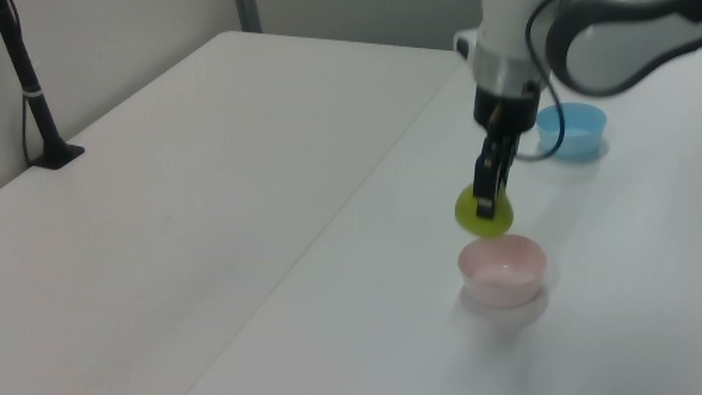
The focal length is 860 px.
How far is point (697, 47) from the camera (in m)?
0.80
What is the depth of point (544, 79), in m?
0.94
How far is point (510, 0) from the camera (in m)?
0.87
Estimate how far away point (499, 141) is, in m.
0.98
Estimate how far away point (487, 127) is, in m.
0.97
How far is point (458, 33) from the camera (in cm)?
99.0
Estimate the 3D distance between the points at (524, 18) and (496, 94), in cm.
11.1
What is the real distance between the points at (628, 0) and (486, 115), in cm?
22.9
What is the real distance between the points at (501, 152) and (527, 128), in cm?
4.0
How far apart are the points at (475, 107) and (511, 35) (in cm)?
11.2
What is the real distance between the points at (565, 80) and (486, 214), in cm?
24.8
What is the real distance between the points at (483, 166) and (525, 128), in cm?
6.6
